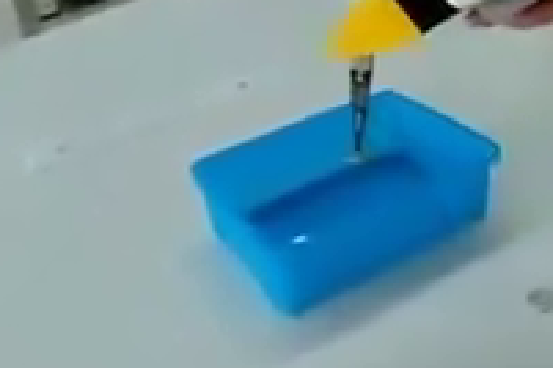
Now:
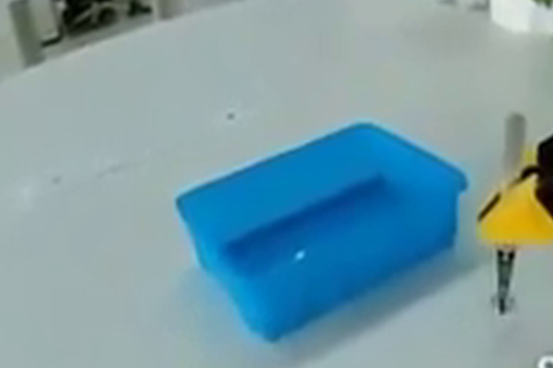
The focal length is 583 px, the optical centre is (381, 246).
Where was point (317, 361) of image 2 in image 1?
[342, 337]
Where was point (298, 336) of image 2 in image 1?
[321, 311]
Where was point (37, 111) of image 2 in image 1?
[38, 81]
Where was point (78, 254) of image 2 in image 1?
[84, 224]
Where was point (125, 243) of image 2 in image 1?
[133, 213]
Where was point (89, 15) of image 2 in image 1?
out of view
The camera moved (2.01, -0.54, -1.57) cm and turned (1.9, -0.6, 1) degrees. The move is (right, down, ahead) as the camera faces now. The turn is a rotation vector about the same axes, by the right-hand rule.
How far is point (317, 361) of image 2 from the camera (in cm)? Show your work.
Same point in image 1: (342, 337)
Lens distortion: small
Corrected for the turn = (342, 337) rotated by (-1.9, 0.6, -1) degrees = (350, 357)
Disparity in x = 350 - 317 = 33 px
Pixels from centre = 350 - 381 = -31 px
Depth = (focal length · move right - pixels from centre · move ahead) / disparity = (583 · 2.01 - (-31) · (-1.57)) / 33 = (1171.83 - 48.67) / 33 = 1123.16 / 33 = 34.0 cm
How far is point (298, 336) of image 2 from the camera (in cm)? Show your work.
Same point in image 1: (321, 311)
Lens distortion: small
Corrected for the turn = (321, 311) rotated by (-1.9, 0.6, -1) degrees = (328, 332)
Disparity in x = 328 - 298 = 30 px
Pixels from centre = 328 - 381 = -53 px
Depth = (focal length · move right - pixels from centre · move ahead) / disparity = (583 · 2.01 - (-53) · (-1.57)) / 30 = (1171.83 - 83.21) / 30 = 1088.62 / 30 = 36.3 cm
